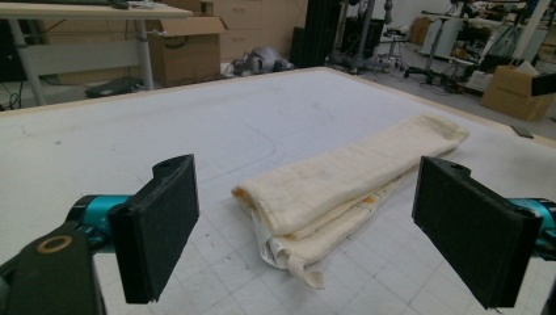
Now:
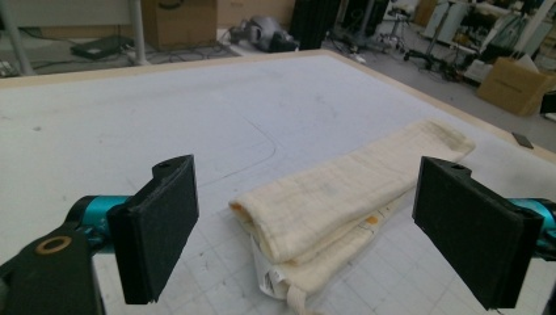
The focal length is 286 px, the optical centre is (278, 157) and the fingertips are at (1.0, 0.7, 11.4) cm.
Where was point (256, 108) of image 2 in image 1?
[256, 116]
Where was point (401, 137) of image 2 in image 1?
[396, 130]
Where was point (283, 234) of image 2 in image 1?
[281, 211]
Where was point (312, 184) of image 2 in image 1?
[309, 171]
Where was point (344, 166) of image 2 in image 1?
[339, 155]
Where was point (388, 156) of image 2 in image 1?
[383, 146]
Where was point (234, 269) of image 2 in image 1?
[238, 246]
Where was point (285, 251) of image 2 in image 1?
[284, 224]
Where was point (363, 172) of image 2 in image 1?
[358, 159]
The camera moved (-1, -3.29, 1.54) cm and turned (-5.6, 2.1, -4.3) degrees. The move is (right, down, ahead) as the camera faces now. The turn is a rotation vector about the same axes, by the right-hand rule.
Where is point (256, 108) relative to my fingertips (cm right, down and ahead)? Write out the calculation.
In image 1: (256, 116)
Lens distortion: small
Without the rotation = (256, 116) rotated by (5.6, -2.1, 4.3) degrees = (249, 85)
Disparity in y = 85 − 108 = -23 px
Pixels from centre = 85 − 157 = -72 px
Depth = (focal length × move down − pixels from centre × move ahead) / disparity = (286 × (-3.29) − (-72) × 1.54) / (-23) = (-940.94 − (-110.88)) / (-23) = -830.06 / (-23) = 36.1 cm
Right of the camera = (x − centre x) × depth / focal length = (256 − 278) × 36.1 / 286 = -2.8 cm
Down from the camera = (y − centre y) × depth / focal length = (108 − 157) × 36.1 / 286 = -6.2 cm
From the fingertips = (right, down, depth) − fingertips = (-2.8, -6.2, 36.1) − (1.0, 0.7, 11.4) = (-3.8, -6.9, 24.7) cm
Between the fingers? no
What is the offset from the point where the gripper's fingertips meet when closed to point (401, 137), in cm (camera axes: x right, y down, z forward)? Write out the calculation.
In image 1: (396, 130)
Lens distortion: small
Without the rotation = (396, 130) rotated by (5.6, -2.1, 4.3) degrees = (388, 111)
Disparity in y = 111 − 137 = -26 px
Pixels from centre = 111 − 157 = -46 px
Depth = (focal length × move down − pixels from centre × move ahead) / disparity = (286 × (-3.29) − (-46) × 1.54) / (-26) = (-940.94 − (-70.84)) / (-26) = -870.1 / (-26) = 33.5 cm
Right of the camera ≈ 14.6 cm
Down from the camera ≈ -2.4 cm
From the fingertips = (right, down, depth) − fingertips = (14.6, -2.4, 33.5) − (1.0, 0.7, 11.4) = (13.6, -3.1, 22.1) cm
Between the fingers? no
